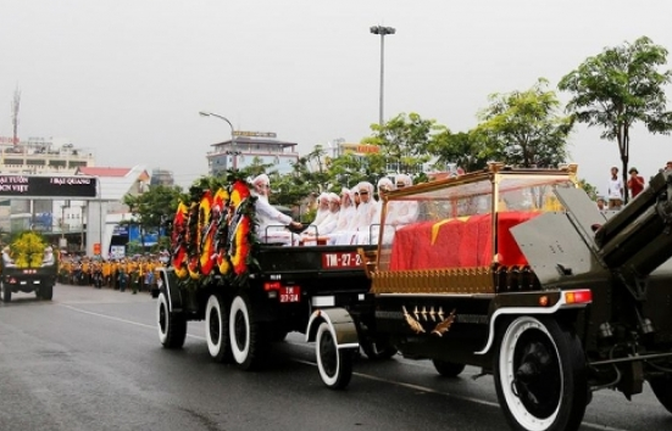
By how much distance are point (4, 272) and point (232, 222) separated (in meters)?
23.2

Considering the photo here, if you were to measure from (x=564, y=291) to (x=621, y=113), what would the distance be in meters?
18.6

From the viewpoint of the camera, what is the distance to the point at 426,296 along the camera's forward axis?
9.13 metres

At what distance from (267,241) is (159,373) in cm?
232

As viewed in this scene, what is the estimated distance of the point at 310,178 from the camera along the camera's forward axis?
3678cm

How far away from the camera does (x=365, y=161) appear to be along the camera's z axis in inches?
1405

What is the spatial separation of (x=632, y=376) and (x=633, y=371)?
0.04m

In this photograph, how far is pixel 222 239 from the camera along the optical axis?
13.1 meters

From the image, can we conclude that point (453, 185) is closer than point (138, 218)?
Yes

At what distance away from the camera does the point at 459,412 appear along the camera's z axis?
8860 mm

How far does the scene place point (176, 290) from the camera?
15.7 meters

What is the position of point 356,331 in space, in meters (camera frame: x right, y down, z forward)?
(0.24, 1.33, 10.25)

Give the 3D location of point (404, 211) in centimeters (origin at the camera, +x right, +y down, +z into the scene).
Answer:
(77, -5, 1002)

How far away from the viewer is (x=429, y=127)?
33.9 metres

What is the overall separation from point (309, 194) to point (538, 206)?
29084 millimetres

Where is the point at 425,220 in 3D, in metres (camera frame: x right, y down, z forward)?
(0.95, 0.06, 9.48)

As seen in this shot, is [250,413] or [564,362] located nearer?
[564,362]

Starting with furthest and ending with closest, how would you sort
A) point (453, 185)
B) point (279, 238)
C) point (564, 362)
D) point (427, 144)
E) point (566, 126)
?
point (427, 144)
point (566, 126)
point (279, 238)
point (453, 185)
point (564, 362)

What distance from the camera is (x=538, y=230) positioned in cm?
772

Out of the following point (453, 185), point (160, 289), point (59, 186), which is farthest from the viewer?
point (59, 186)

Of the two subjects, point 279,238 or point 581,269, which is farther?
point 279,238

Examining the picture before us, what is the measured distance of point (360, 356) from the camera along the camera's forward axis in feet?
44.0

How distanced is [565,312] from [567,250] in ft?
2.29
